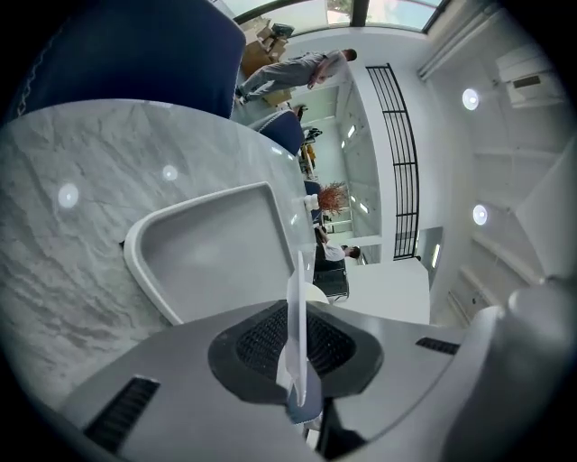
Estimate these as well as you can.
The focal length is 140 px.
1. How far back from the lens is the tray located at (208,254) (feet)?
From where the picture was taken, the tray located at (208,254) is about 0.4 feet away.
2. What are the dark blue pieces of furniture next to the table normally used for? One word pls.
Sitting
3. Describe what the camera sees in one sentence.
A sideways fisheye view from a gripper over a marble-patterned table with an empty pale tray on it, with dark blue chairs and people in a bright room behind.
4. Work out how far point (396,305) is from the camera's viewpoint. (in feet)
The camera sees point (396,305) at a depth of 8.2 feet.
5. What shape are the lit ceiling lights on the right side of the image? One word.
Round
